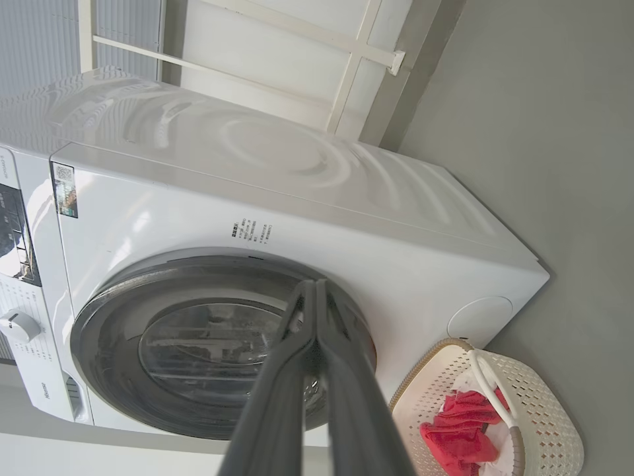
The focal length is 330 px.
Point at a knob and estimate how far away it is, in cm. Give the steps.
Position in the image: (18, 327)
Opposite edges: (6, 313), (31, 339)
Span in the image = √((31 − 6)² + (339 − 313)²) = 36 px
True span ≈ 5.0 cm
Depth = focal length × true span ÷ span in the image = 330 × 5.0 ÷ 36 = 45.8 cm
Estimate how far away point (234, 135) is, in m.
0.577
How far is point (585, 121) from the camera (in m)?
0.502
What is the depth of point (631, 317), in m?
0.399
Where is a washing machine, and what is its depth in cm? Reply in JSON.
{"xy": [345, 218], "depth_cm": 44.7}
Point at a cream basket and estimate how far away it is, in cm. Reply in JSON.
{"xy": [550, 424], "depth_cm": 39.4}
